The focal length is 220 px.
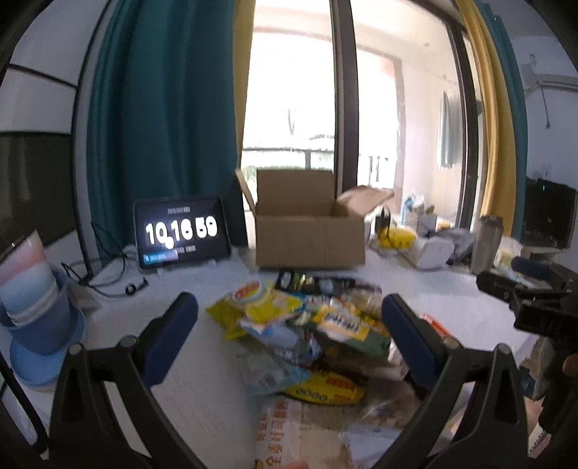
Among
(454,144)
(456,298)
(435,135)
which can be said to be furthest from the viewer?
(435,135)

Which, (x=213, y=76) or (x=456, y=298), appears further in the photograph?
(x=213, y=76)

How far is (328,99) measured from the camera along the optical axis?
0.716m

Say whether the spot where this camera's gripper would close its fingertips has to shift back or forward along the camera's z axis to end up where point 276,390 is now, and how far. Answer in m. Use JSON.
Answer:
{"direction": "forward", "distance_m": 0.067}

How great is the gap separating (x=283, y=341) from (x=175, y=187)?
500 mm

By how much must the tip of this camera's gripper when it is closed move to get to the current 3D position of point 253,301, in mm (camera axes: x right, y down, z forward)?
(-49, 61, 174)

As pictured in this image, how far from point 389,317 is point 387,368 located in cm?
14.3

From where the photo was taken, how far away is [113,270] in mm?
447

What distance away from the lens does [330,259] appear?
51.3 centimetres

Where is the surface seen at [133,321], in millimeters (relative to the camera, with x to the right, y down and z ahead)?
(-275, 157, 304)

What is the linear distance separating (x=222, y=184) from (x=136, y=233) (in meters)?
0.266

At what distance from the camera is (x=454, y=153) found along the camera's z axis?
54.99 inches

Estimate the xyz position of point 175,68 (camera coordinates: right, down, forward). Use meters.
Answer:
(-0.298, -0.444, 0.410)

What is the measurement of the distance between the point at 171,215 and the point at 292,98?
581mm

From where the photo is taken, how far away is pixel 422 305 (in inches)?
15.01

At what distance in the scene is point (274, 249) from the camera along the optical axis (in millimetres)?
496

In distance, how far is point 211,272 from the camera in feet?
1.673

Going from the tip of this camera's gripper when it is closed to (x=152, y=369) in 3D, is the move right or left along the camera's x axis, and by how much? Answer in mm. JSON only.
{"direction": "left", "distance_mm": 49}

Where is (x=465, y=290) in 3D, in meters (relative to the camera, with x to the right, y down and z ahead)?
(0.431, 0.138, 0.397)

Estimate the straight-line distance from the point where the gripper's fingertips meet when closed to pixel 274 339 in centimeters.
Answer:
13.2

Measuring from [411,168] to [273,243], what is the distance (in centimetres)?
226.9

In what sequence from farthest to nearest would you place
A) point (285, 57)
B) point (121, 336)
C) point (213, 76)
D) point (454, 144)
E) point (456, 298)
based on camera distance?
point (454, 144)
point (285, 57)
point (213, 76)
point (456, 298)
point (121, 336)

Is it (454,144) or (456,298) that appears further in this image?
(454,144)

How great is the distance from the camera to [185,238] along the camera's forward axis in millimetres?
522

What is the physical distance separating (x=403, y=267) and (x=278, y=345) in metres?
0.458

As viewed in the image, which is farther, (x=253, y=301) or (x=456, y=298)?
(x=456, y=298)

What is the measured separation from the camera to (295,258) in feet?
1.648
